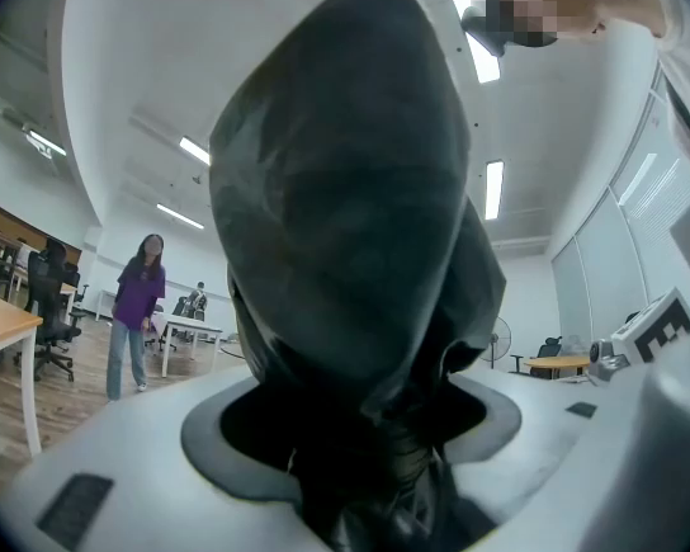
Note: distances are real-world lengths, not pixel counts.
Pixel (532,262) and pixel (208,116) sit about 6.25 m from each other.
Relative to the camera, pixel (501,198) sits at a depth of 2.10 m.
Along the camera's viewing axis, pixel (208,116) is 1.98 m out.
From the viewpoint, pixel (532,262) is farther than pixel (475,155) by approximately 0.53 m.
Pixel (507,182) is at a depth of 2.42 m.
